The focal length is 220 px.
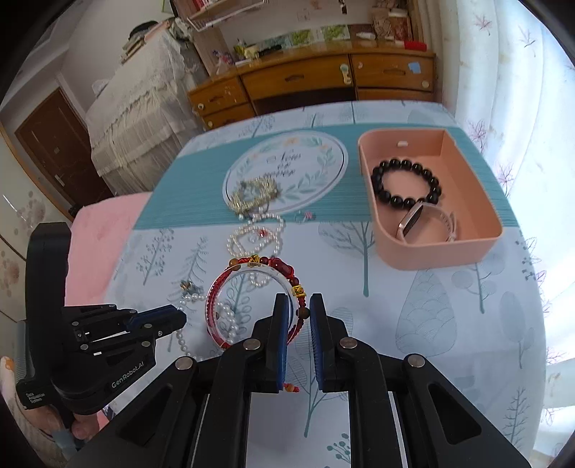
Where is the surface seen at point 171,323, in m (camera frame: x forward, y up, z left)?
(0.162, -0.066, 0.109)

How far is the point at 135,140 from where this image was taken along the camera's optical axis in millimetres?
1079

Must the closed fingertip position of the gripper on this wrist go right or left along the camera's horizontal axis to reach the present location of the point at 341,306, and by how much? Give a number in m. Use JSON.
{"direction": "right", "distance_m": 0.040}

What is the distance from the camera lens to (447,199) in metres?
0.219

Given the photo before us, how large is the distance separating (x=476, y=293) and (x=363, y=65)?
0.891 meters

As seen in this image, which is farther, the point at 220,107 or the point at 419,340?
the point at 220,107

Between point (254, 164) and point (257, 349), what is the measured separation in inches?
13.31

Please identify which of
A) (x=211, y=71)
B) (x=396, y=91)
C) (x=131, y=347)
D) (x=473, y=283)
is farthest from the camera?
(x=211, y=71)

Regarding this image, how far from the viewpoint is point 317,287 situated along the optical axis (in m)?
0.213

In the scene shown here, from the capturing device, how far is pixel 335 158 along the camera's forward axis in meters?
0.308

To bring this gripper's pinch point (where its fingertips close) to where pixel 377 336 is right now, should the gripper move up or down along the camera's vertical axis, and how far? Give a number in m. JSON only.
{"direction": "down", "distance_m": 0.041}

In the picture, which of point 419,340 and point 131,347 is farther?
point 419,340

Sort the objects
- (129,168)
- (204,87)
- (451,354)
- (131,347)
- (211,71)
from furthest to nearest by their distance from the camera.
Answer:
1. (129,168)
2. (211,71)
3. (204,87)
4. (451,354)
5. (131,347)

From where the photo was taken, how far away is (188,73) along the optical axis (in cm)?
88.2

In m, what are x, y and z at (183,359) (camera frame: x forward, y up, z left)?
(0.068, -0.043, 0.043)

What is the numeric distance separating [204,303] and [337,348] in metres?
0.203

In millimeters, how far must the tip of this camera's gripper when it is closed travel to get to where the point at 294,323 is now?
10

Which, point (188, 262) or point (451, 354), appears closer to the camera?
point (451, 354)

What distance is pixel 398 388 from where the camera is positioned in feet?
0.207

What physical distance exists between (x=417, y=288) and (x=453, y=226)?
3.03 inches

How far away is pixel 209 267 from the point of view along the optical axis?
0.264 m

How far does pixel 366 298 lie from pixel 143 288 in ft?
1.036

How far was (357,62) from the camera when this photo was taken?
0.612 meters

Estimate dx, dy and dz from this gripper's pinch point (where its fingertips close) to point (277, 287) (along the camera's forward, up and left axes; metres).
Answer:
(0.095, -0.004, 0.020)

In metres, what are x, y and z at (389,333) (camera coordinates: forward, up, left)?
(0.170, -0.075, -0.081)

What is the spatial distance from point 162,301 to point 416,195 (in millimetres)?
358

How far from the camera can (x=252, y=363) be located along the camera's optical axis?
0.074 m
